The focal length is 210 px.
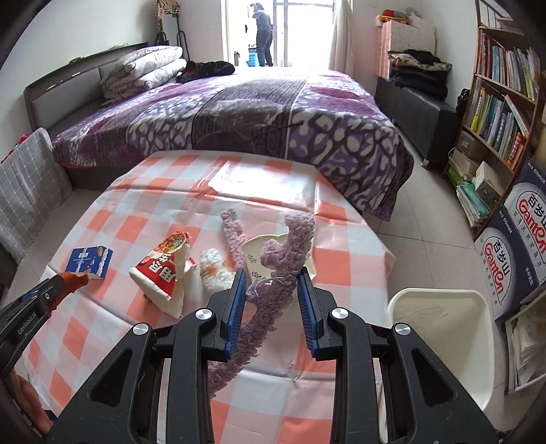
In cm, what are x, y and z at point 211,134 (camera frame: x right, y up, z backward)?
(-15.9, 22.8, -49.3)

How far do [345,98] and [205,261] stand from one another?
62.7 centimetres

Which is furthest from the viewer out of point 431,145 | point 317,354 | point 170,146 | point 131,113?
point 431,145

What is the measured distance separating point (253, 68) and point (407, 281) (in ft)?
5.624

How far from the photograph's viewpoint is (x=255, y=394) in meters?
0.161

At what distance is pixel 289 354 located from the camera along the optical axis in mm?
194

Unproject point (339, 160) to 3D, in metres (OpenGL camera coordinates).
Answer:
(0.151, 0.144, -0.454)

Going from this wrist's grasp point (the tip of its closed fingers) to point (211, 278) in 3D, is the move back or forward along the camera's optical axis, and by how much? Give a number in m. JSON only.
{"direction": "forward", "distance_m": 0.099}

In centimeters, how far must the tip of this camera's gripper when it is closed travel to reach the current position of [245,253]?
12.5

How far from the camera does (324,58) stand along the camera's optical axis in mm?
1767

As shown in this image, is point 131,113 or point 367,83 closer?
point 131,113

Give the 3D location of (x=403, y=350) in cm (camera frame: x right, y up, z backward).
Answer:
(4.4, -4.3, -5.1)

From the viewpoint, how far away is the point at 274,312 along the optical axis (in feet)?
0.383

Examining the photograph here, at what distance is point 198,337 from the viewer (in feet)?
0.207

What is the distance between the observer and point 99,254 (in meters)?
0.253

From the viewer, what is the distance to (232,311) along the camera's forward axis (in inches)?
3.28

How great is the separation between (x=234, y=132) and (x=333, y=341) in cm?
50.7

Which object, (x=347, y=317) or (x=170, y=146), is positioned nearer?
(x=347, y=317)

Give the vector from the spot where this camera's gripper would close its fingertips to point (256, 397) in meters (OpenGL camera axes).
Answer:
(-0.018, -0.141, -0.031)

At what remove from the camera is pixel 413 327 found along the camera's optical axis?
1.006ft

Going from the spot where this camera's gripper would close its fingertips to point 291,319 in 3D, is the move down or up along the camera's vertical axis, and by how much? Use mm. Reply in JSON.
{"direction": "down", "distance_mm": 73}

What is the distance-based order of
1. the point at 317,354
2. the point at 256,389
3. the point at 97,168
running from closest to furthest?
1. the point at 317,354
2. the point at 256,389
3. the point at 97,168

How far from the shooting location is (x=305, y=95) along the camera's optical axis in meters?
0.573

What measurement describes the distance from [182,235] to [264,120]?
1.165 feet

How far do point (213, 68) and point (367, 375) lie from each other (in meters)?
1.632

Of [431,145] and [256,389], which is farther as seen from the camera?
[431,145]

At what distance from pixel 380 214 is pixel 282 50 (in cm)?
236.2
